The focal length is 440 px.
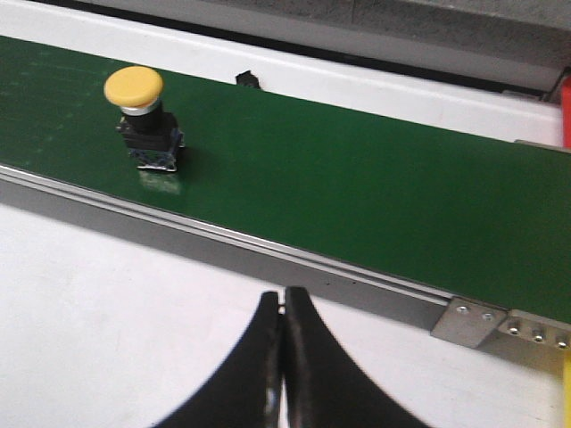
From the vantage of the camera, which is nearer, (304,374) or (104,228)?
(304,374)

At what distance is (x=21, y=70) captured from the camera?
424 mm

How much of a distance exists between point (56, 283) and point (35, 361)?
2.52 inches

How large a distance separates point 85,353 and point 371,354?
214 mm

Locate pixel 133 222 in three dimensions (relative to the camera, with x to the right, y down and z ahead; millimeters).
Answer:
(-136, 17, 401)

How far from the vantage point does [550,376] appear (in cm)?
31.5

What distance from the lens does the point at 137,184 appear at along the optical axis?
0.34 metres

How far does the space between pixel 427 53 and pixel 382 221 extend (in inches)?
10.39

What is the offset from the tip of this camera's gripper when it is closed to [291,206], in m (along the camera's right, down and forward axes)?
(0.003, -0.030, 0.206)

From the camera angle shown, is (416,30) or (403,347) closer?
(403,347)

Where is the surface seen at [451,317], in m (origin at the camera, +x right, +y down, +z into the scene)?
(0.115, 0.078, 0.301)

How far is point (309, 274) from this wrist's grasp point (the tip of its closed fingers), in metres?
0.26

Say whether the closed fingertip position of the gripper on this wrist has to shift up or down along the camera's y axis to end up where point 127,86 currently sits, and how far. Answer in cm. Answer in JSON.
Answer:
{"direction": "up", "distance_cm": 10.6}

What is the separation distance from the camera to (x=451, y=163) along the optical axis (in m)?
0.34

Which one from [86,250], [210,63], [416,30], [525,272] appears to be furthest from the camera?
[210,63]

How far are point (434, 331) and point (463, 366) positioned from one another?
0.03 m

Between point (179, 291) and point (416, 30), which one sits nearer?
point (179, 291)

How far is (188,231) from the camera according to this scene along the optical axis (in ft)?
1.08

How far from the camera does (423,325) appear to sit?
340 mm

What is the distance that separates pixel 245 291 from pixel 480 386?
18.5cm

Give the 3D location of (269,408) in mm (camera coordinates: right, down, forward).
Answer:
(-2, 30, 65)

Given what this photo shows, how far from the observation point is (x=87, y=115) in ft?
1.26

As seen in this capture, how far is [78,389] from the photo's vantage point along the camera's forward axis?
31.8 centimetres

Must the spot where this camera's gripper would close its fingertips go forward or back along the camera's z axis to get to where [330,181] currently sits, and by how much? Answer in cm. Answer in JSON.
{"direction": "forward", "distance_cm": 21.9}

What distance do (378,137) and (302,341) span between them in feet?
0.97

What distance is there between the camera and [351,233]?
30.8cm

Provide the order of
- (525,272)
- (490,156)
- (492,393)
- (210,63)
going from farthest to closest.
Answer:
(210,63), (490,156), (492,393), (525,272)
